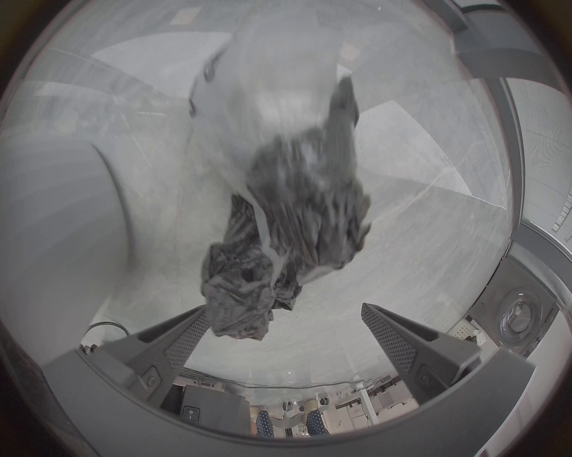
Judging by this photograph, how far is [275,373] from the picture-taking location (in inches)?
11.72
